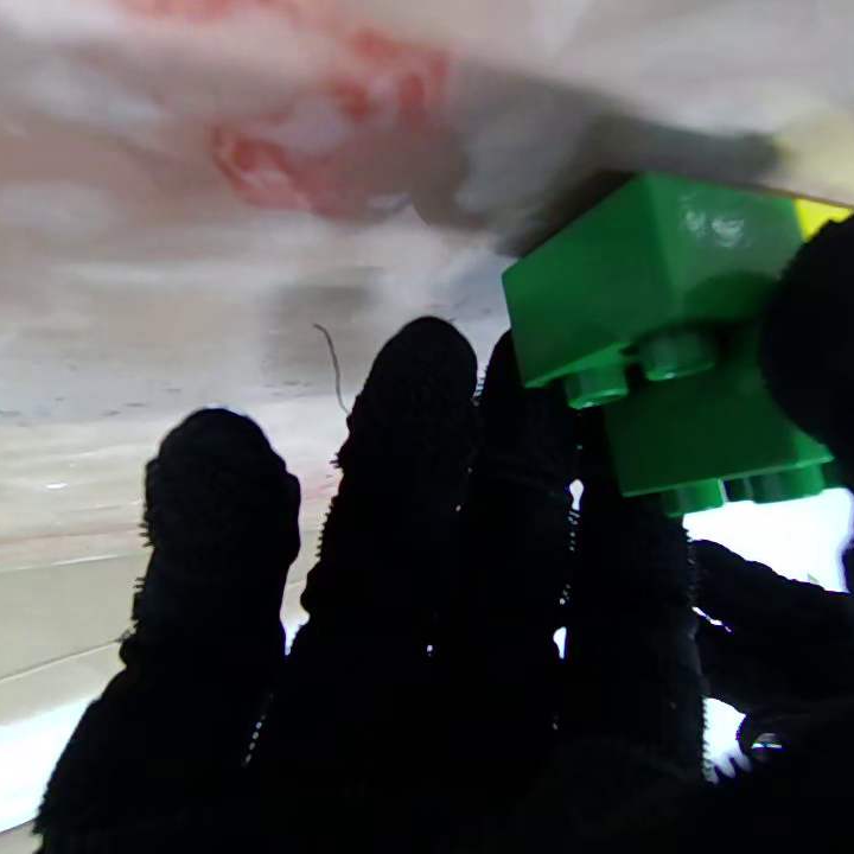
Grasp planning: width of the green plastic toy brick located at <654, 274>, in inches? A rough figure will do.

1

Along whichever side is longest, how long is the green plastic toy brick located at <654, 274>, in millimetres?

43

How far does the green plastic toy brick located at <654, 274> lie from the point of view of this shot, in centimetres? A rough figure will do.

8

